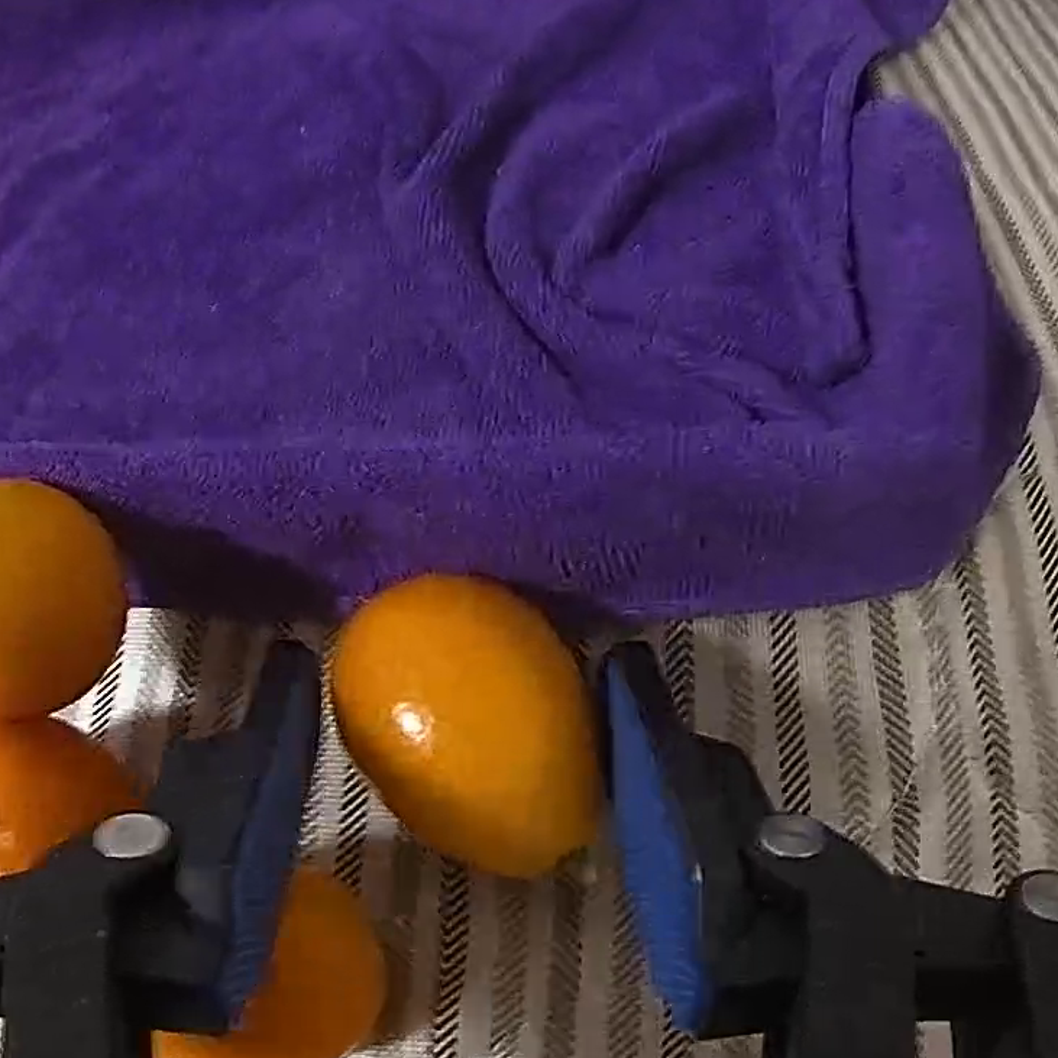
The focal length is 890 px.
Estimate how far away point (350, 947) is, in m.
0.095
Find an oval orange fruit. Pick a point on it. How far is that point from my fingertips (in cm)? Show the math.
Where the fingertips would meet: pixel (464, 685), depth ≈ 12.9 cm
Oval orange fruit: pixel (471, 724), depth ≈ 9.9 cm
Forward = object depth - fingertip depth = 9.9 - 12.9 = -3.0 cm
Right of the fingertips ≈ 0.1 cm
Down from the fingertips ≈ -0.4 cm
Distance = sqrt(forward^2 + right^2 + down^2) = sqrt((-3.0)^2 + 0.1^2 + (-0.4)^2) = 3.0 cm
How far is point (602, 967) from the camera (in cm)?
10.3
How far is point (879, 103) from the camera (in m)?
0.133
